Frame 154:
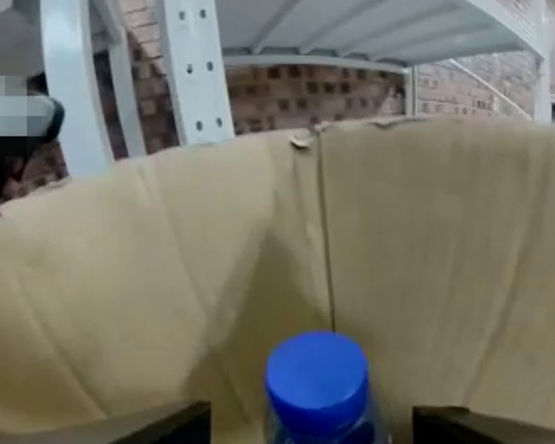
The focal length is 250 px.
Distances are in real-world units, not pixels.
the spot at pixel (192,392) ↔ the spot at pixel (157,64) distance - 96.6 cm
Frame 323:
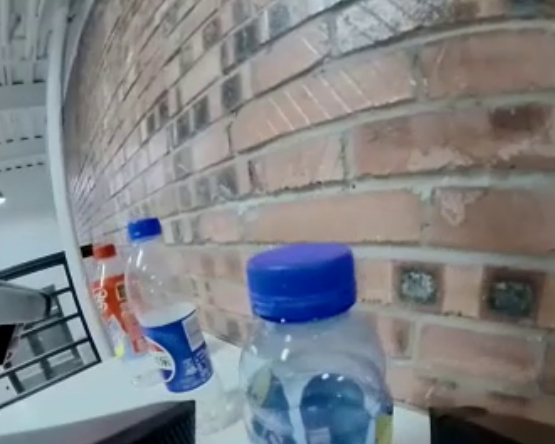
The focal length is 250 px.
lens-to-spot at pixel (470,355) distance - 16.8 cm
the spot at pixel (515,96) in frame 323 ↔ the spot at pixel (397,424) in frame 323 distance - 32.0 cm
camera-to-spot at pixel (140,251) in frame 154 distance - 13.2 cm
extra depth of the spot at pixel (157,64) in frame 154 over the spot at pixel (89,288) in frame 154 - 66.6 cm
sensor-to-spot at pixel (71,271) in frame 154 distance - 11.3 cm
